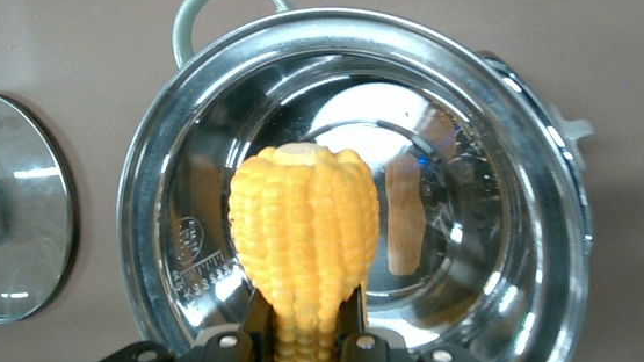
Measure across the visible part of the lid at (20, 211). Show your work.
True size ≈ 21.4 cm
Opposite edges: (20, 106), (20, 318)
Size in pixels = 318 - 106 = 212 px
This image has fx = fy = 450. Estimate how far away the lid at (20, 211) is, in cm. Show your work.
Distance from the camera = focal length · true size / size in pixels = 450 · 21.4 / 212 = 45.4 cm
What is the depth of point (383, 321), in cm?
31.6
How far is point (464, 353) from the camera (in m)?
0.112
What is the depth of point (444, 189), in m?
0.303
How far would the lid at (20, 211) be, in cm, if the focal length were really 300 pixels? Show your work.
Distance from the camera = focal length · true size / size in pixels = 300 · 21.4 / 212 = 30.3 cm
